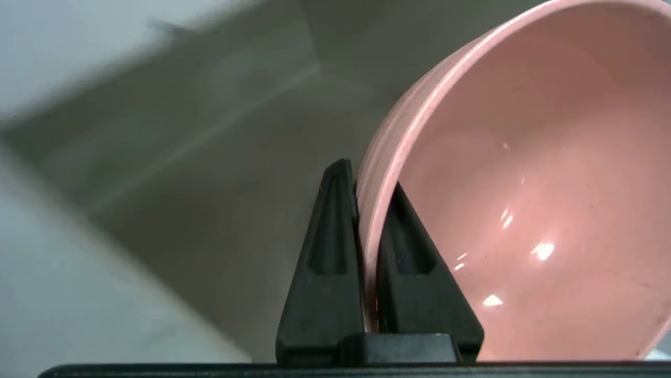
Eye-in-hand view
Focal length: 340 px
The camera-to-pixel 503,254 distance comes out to 186 mm.
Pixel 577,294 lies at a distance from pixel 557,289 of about 9 mm.
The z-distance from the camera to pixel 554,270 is 182 mm.
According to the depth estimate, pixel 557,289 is 180 mm from the camera.
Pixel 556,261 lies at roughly 182 mm from the camera.
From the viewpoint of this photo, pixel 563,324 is 174 mm away.
